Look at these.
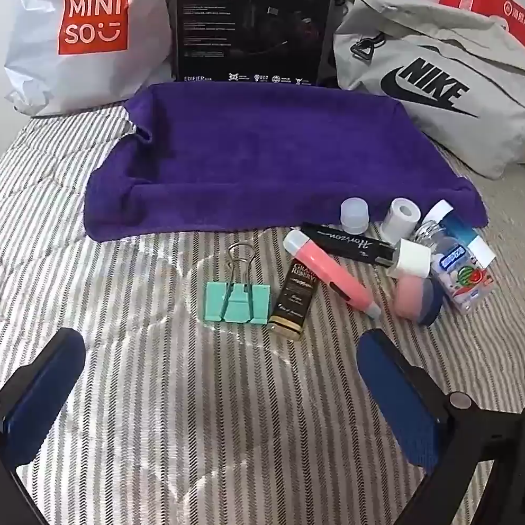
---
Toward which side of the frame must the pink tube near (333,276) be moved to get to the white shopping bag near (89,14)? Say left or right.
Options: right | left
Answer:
left
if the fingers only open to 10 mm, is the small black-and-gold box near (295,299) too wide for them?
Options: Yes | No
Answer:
Yes
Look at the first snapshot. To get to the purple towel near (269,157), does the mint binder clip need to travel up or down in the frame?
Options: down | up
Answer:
up
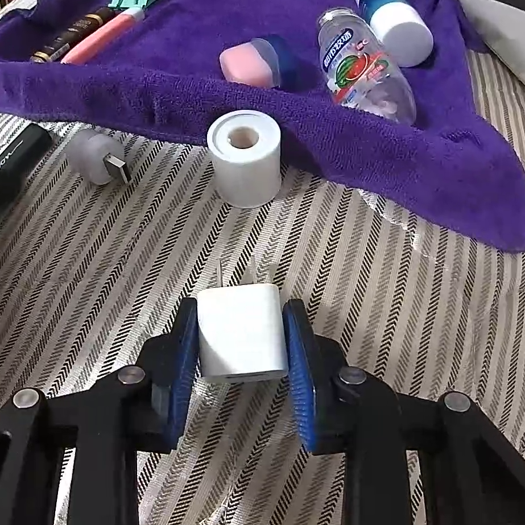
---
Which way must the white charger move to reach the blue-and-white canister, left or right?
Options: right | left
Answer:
right
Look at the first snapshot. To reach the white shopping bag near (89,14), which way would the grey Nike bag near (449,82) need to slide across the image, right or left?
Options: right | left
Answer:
left
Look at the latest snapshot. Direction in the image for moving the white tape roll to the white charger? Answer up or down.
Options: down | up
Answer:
down
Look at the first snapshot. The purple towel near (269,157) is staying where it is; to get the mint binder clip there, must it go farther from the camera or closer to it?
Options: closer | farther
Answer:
farther
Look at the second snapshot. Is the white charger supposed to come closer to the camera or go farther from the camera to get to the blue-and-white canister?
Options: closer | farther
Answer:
farther
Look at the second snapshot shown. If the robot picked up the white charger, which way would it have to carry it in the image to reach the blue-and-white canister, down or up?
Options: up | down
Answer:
up
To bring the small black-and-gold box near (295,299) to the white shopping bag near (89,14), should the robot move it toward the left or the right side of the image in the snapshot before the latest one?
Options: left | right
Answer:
left
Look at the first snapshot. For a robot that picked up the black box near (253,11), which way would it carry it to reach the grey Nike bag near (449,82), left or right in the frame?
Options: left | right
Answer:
right
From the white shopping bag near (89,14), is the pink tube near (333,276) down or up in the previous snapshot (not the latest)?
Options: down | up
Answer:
down
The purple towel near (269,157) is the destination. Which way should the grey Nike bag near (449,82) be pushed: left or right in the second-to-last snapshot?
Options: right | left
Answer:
left
